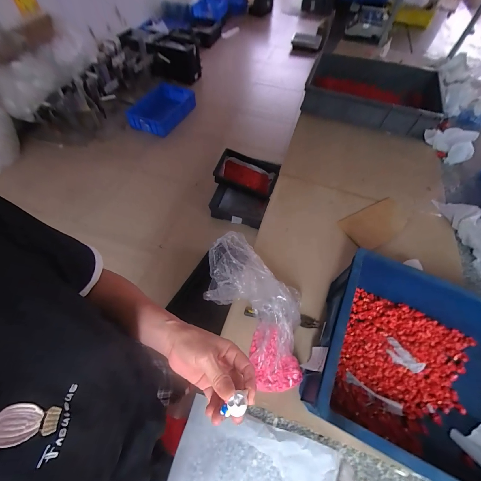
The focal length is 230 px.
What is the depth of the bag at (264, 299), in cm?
54.4
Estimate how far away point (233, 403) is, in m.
0.240
